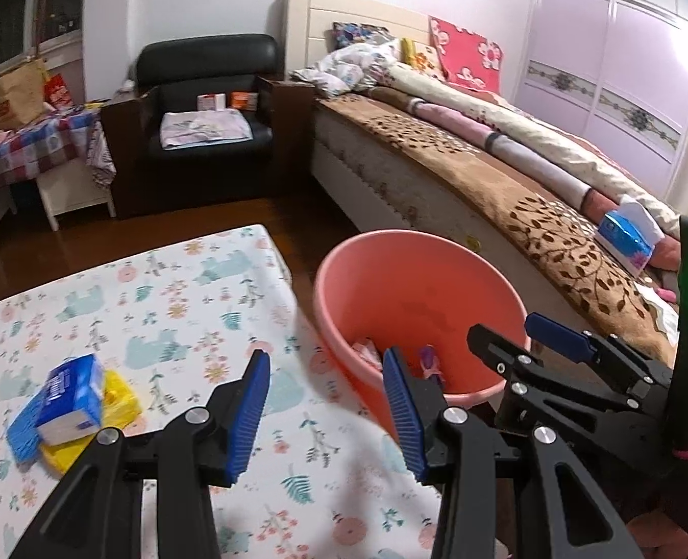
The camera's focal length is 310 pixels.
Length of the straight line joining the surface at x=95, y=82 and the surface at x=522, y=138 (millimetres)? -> Roughly 2026 mm.
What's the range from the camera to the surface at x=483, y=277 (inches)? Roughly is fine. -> Around 14 in.
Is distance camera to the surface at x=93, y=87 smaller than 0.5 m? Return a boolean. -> False
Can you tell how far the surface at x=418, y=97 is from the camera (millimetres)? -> Approximately 1061 mm.
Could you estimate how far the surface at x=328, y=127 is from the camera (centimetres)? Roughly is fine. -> 116 cm from the camera.
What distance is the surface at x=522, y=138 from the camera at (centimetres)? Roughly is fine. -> I'd say 74 cm.
